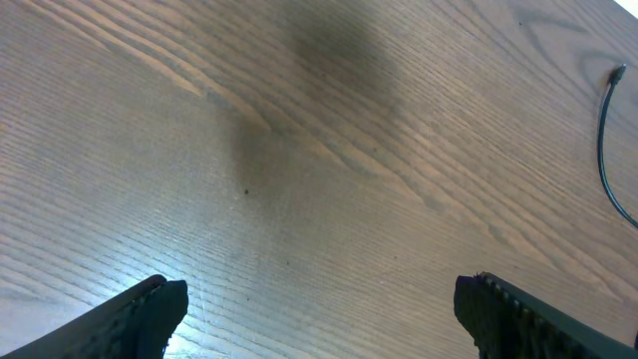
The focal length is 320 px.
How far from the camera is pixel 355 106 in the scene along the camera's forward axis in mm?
299

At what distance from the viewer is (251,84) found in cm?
27.4

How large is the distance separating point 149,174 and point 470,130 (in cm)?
30.2

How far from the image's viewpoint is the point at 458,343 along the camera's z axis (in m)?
0.313

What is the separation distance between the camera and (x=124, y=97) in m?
0.246

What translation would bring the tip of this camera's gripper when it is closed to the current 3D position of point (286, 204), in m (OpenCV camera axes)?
(-0.029, -0.013, 0.180)

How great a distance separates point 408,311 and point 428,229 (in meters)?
0.078

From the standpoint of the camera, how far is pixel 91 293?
23.2cm

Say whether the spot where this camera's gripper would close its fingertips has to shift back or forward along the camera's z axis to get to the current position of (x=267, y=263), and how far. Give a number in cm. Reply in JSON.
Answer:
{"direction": "forward", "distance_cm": 17.3}

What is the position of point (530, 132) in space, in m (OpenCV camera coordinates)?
(0.232, -0.053, 0.356)

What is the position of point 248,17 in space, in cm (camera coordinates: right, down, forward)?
(-6.3, -14.0, 27.7)

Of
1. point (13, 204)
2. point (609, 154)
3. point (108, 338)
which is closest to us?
point (108, 338)

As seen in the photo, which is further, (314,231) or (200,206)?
(314,231)

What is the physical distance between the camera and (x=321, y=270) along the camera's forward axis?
28.0cm

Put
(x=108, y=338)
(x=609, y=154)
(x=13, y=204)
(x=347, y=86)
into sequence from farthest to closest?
(x=609, y=154)
(x=347, y=86)
(x=13, y=204)
(x=108, y=338)

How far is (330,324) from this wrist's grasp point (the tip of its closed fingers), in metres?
0.205

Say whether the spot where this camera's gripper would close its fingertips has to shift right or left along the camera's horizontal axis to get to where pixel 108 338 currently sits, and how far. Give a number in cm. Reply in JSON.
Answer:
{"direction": "left", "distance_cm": 4.4}

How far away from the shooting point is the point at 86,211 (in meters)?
0.234

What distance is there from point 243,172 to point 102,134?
0.352 feet

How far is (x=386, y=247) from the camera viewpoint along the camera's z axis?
11.75 inches

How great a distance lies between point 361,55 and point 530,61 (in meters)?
0.209

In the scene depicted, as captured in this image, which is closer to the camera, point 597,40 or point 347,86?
point 347,86

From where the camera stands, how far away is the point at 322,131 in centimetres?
28.8

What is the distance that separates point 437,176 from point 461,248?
7.6cm

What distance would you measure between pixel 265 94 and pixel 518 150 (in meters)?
0.275

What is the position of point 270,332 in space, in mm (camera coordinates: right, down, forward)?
(-42, 125, 265)

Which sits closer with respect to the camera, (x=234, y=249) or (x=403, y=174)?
(x=234, y=249)
